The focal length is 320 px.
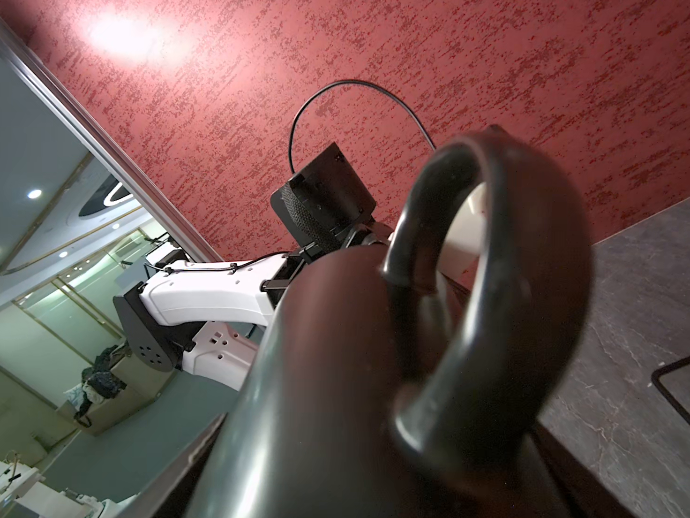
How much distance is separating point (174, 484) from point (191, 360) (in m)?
0.39

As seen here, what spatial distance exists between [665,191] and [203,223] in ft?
2.98

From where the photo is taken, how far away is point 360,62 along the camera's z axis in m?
0.52

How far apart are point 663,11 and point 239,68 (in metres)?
0.66

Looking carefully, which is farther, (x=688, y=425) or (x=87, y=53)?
(x=87, y=53)

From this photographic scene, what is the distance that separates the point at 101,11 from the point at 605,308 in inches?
36.69

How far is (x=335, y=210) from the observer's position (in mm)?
245

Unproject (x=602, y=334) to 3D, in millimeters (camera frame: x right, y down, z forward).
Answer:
(351, 96, 408)

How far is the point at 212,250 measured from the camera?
2.458 ft

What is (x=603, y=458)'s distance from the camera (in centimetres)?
31.8

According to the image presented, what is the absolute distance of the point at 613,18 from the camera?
0.43 metres

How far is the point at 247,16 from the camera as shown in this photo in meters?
0.53

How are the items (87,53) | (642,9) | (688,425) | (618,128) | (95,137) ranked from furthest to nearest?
(95,137) → (87,53) → (618,128) → (642,9) → (688,425)

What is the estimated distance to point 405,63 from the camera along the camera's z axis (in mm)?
510

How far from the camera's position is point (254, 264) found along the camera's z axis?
34.3 cm

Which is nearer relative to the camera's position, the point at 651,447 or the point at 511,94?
the point at 651,447

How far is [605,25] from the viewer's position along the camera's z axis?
43.8 cm

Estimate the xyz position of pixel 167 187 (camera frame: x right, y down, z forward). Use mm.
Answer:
(-377, -144, 700)

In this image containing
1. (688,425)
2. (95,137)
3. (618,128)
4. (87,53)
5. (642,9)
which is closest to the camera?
(688,425)

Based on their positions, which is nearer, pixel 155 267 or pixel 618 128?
pixel 155 267

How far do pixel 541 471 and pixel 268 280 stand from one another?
10.51 inches

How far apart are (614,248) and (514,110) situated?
10.64 inches

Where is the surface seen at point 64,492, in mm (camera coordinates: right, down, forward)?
(-656, 515, 808)
